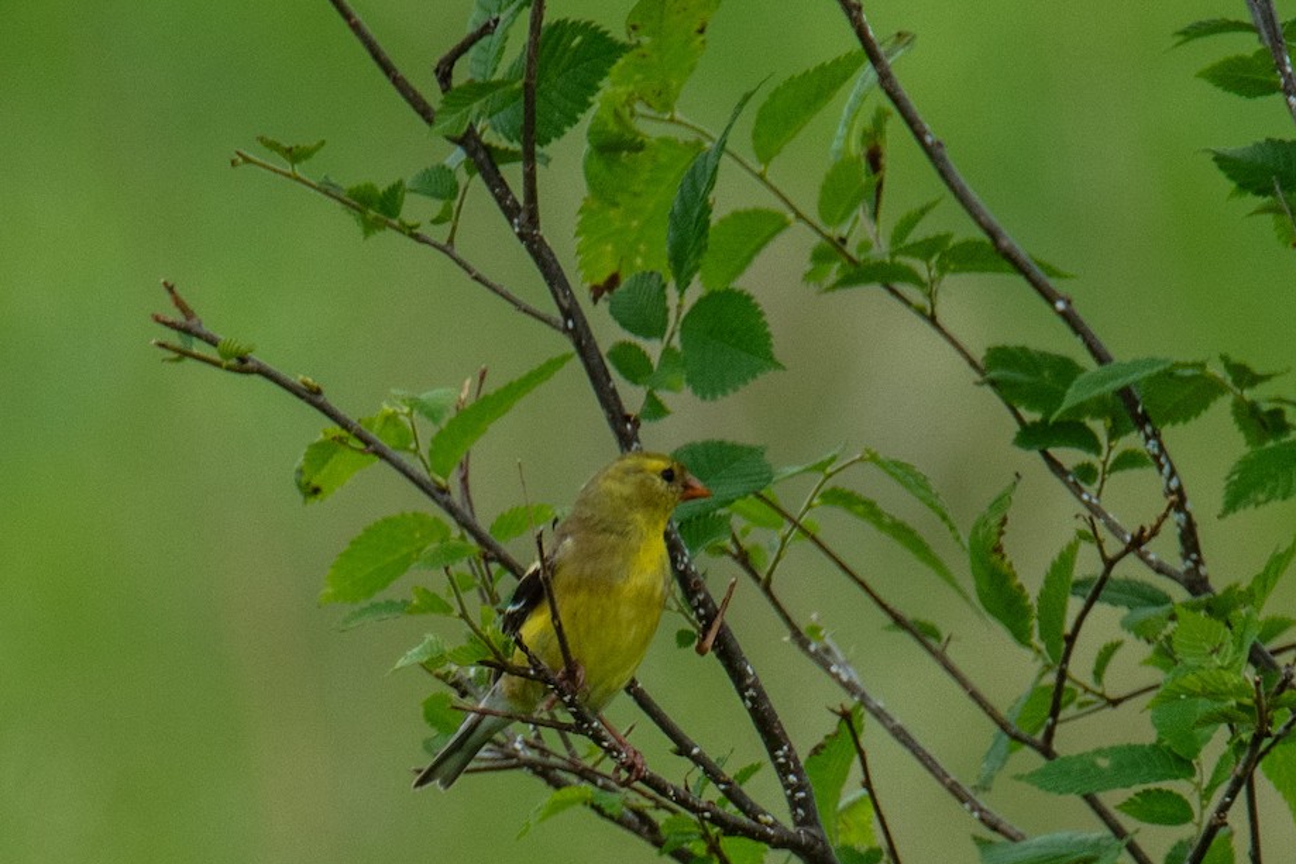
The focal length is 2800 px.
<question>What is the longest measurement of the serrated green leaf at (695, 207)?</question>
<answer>around 0.05 m</answer>
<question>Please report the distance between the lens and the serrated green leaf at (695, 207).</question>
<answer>around 0.69 m</answer>
